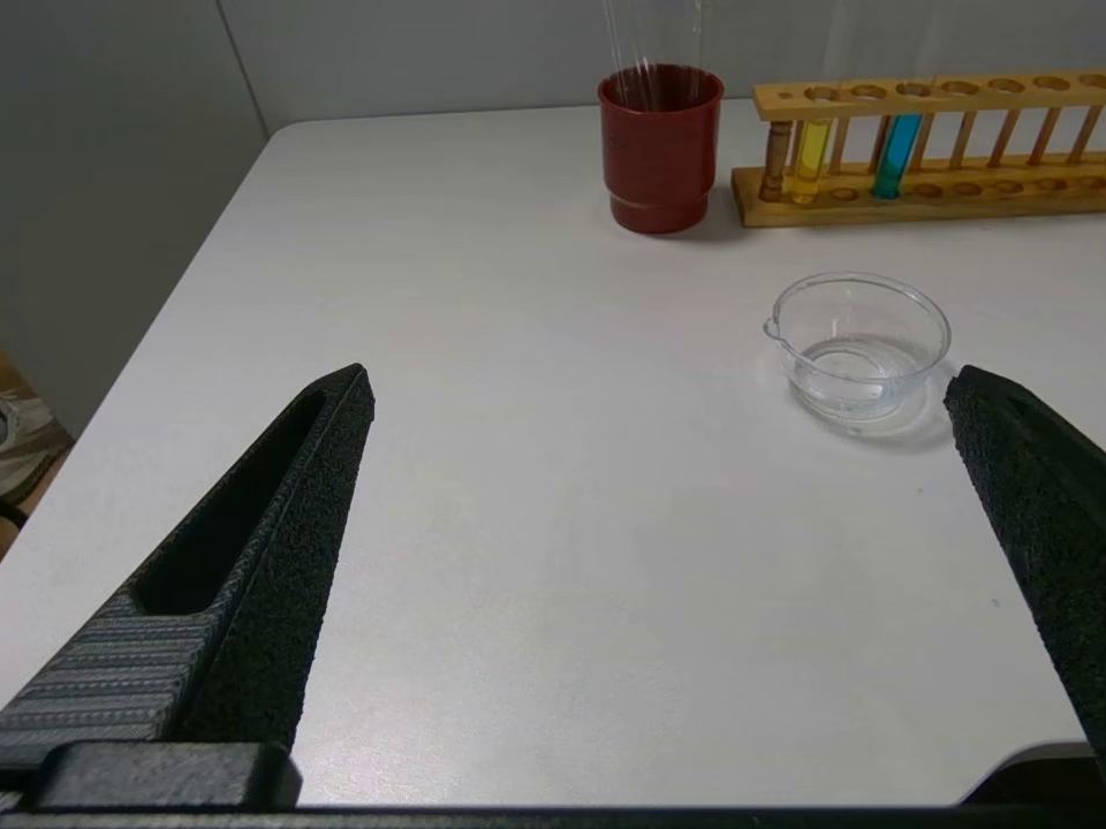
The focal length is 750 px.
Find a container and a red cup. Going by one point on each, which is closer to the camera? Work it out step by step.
Container: pixel (857, 326), depth: about 43.0 cm
Red cup: pixel (642, 185), depth: about 49.3 cm
Comparison: 43.0 < 49.3
Closer: container
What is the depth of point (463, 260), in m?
0.499
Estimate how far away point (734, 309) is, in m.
0.449
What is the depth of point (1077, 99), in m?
0.454
